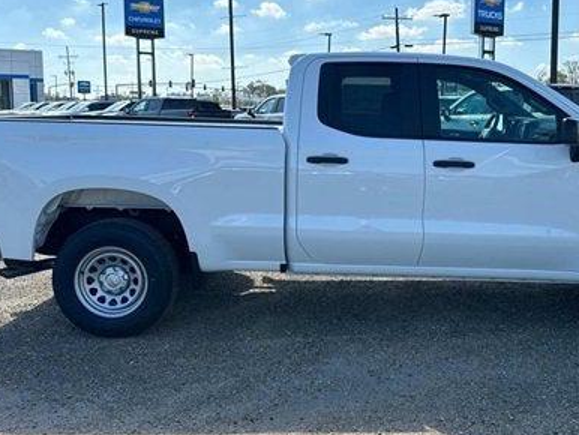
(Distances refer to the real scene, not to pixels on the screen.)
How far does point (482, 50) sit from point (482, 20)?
189 cm

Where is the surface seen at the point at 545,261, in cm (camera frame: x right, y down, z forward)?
(172, 30, 472)

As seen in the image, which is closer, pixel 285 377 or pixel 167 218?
pixel 285 377

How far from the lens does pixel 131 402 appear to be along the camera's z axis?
13.9 ft

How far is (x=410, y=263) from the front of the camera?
191 inches

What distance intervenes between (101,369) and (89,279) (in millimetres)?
757

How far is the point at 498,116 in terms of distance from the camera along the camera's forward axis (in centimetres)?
472

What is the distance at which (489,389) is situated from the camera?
416cm

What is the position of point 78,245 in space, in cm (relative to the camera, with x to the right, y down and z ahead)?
(-142, 18, 510)

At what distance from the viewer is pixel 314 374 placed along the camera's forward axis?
4.51m

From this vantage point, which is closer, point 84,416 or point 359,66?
point 84,416

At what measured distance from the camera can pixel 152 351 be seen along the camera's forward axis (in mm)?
4968

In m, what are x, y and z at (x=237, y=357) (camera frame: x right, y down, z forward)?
(-0.33, 0.92, 4.83)

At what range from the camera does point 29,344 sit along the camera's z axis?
5.23m

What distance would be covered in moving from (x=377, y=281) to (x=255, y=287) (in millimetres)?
1095

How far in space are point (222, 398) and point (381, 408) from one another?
92 cm

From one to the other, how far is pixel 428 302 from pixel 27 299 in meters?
3.34

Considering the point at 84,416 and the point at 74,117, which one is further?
the point at 74,117

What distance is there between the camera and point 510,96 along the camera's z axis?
4735 millimetres

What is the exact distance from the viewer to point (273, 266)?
4988 mm

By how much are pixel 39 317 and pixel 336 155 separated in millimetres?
2725
